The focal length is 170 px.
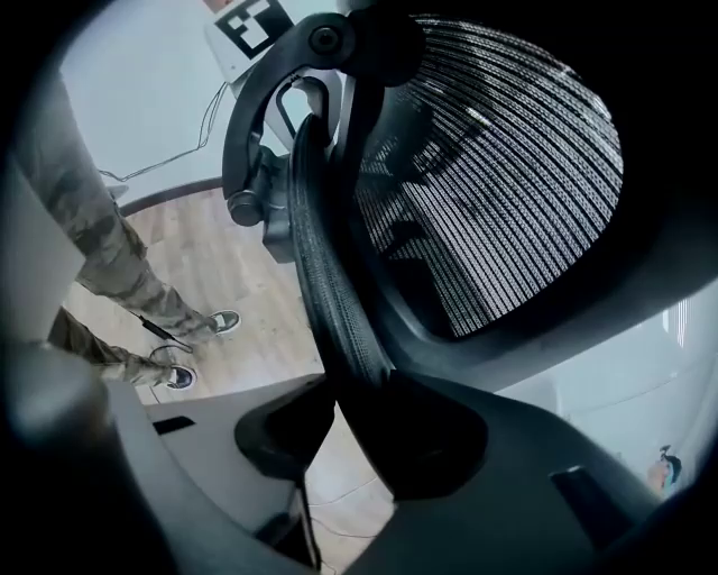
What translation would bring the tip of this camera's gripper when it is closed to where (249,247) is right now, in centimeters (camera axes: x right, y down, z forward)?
(-71.1, -30.6, 86.4)

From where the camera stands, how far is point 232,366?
0.666 m

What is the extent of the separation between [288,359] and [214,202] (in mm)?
1240

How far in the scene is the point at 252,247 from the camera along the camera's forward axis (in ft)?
3.218

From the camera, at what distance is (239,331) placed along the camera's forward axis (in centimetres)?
75.3

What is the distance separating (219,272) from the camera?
814 millimetres

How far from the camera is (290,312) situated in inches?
36.63

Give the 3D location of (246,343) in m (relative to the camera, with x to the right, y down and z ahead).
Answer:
(-0.582, 0.288, 0.746)

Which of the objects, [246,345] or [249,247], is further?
[249,247]

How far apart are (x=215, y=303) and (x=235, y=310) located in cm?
11.4

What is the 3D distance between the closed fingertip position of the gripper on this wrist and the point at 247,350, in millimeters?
885

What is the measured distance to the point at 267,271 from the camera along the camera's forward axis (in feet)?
3.177

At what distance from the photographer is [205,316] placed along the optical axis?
69.2cm

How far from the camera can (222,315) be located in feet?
2.424

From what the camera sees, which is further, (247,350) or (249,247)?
(249,247)

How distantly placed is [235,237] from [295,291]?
55.5 cm

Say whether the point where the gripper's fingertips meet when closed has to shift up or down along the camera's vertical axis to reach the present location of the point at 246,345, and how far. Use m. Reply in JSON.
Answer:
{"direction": "down", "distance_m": 0.246}

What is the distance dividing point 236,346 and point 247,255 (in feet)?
1.811

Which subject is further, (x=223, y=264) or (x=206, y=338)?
(x=223, y=264)

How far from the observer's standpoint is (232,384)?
630 millimetres

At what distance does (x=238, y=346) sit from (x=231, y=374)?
0.143 metres

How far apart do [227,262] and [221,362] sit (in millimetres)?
569

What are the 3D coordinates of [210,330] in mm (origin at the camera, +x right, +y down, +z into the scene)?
(-757, 223, 677)

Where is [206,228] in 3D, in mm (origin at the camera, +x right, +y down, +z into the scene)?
(-1014, -384, 861)
